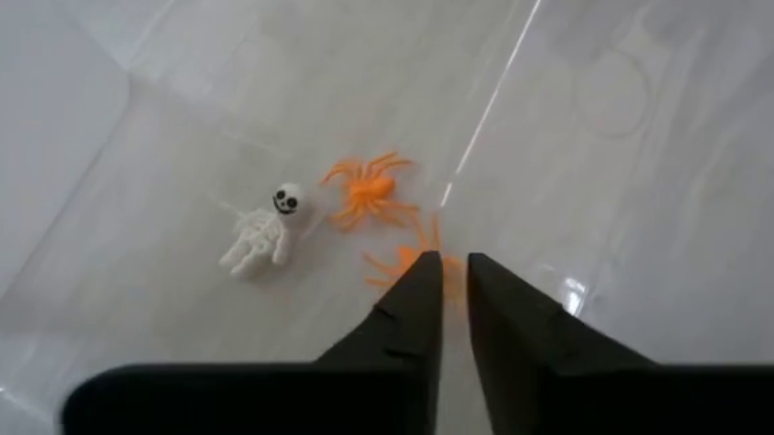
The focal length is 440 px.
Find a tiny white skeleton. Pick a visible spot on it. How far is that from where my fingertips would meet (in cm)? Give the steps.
Where the fingertips would meet: at (455, 272), depth ≈ 11.0 cm
Tiny white skeleton: at (267, 229), depth ≈ 13.7 cm
Forward = object depth − fingertip depth = 13.7 − 11.0 = 2.7 cm
Right of the fingertips ≈ -5.6 cm
Down from the fingertips ≈ -0.8 cm
Total distance = √(forward² + right² + down²) = √(2.7² + (-5.6)² + (-0.8)²) = 6.3 cm
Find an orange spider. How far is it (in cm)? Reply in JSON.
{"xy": [370, 186], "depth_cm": 14.7}
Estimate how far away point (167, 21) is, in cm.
18.4
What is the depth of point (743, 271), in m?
0.13
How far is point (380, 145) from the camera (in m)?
0.15
